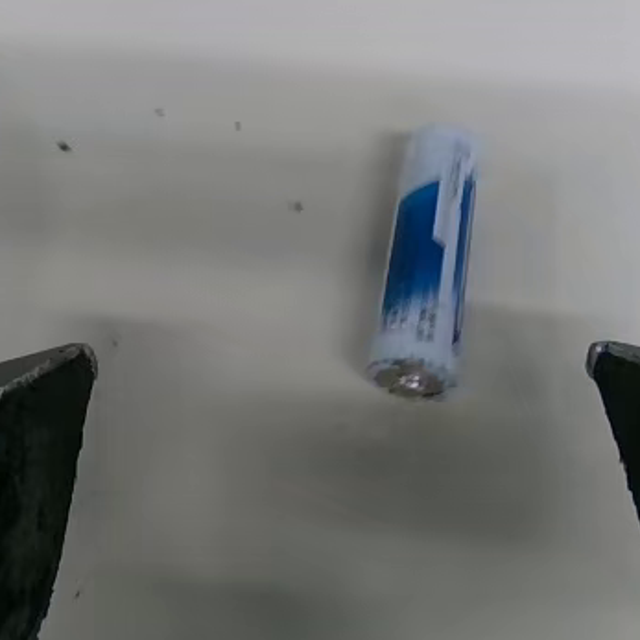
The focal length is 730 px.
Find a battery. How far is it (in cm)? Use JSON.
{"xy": [425, 283], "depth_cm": 10.7}
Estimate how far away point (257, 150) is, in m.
0.129
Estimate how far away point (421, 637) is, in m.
0.092
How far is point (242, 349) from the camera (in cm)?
11.2
